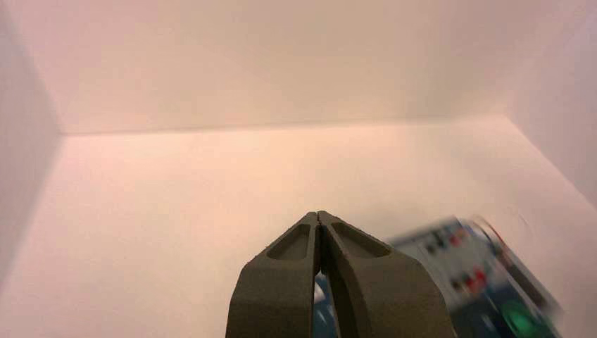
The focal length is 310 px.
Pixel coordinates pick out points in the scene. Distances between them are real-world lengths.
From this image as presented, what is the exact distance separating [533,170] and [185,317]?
80.8 cm

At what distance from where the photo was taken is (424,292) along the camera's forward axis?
0.233ft

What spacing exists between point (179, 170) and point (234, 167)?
103 millimetres

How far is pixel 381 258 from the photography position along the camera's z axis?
8.7 centimetres

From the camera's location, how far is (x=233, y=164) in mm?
614

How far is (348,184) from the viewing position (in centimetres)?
62.0

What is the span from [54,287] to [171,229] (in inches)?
6.64

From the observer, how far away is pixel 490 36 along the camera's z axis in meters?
0.669

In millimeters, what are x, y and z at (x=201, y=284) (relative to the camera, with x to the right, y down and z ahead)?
(-143, 170, 454)

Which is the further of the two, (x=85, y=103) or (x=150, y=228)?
(x=85, y=103)

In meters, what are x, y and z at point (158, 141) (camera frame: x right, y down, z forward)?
(-0.289, -0.060, 0.630)

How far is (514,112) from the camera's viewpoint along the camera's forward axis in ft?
2.773

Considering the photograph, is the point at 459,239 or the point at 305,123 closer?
the point at 459,239

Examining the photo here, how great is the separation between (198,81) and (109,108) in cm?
18.0

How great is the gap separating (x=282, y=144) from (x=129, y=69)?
0.322 m

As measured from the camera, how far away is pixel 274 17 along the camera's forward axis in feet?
1.734

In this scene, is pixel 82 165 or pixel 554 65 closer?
pixel 82 165

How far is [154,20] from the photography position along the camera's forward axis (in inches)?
19.28

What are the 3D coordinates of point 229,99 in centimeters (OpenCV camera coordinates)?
(-14.0, -14.6, 62.9)

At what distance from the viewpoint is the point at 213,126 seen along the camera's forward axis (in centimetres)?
66.9

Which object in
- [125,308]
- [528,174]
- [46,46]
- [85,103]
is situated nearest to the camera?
[125,308]

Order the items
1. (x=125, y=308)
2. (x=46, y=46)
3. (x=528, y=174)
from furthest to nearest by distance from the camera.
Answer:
(x=528, y=174) > (x=46, y=46) > (x=125, y=308)

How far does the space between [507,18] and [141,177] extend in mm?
818
